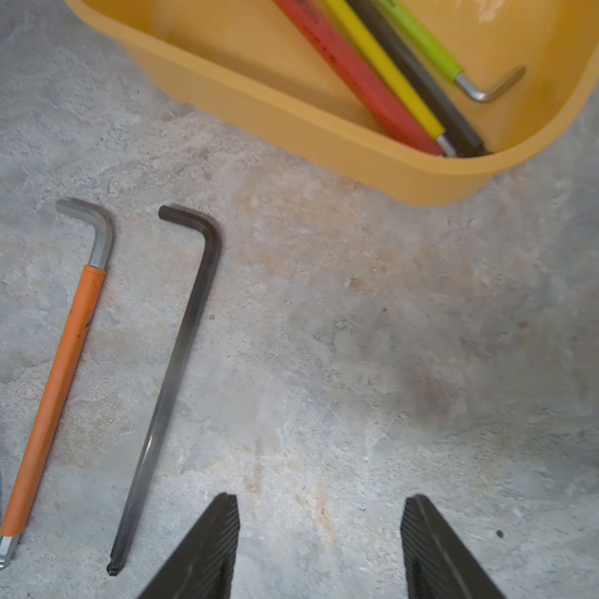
**How far must the end effector travel sideways and vertically to aim directly at the orange-sleeved key seen at (72, 206)?**
16.3 centimeters left, then 4.9 centimeters up

**How far in front of the end effector tip, along its axis, is the orange-sleeved key seen at (72, 206)?**
15.9 centimeters

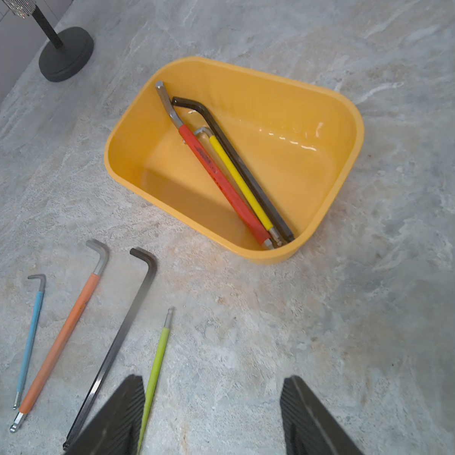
**How far must the end effector travel sideways and vertically to aim directly at the yellow hex key seen at (206, 130)?**
1.3 centimeters left, then 5.6 centimeters up

**How far in front of the end effector tip, along its axis, is the big black hex key seen at (137, 253)?**
20.5 centimeters

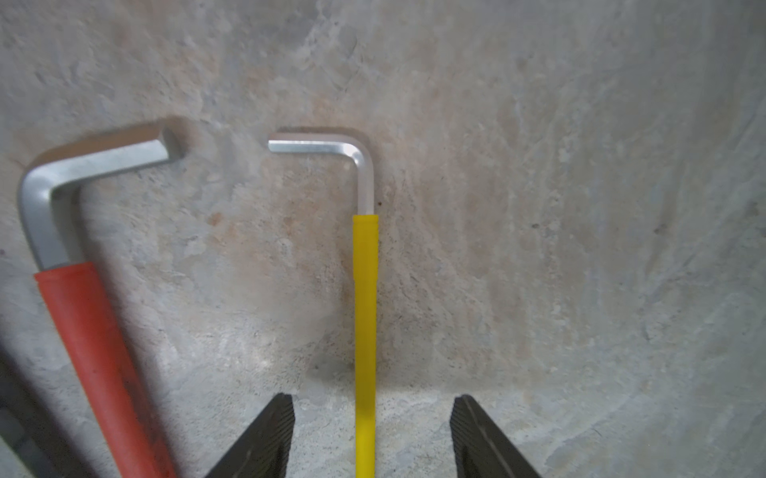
**How far must the end effector travel sideways and vertically to aim directly at the yellow hex key seen at (323, 143)?**
1.9 centimeters left, then 7.7 centimeters up

**How far in front of the end effector tip, along its axis, is the yellow hex key seen at (323, 143)?**
3.9 centimeters

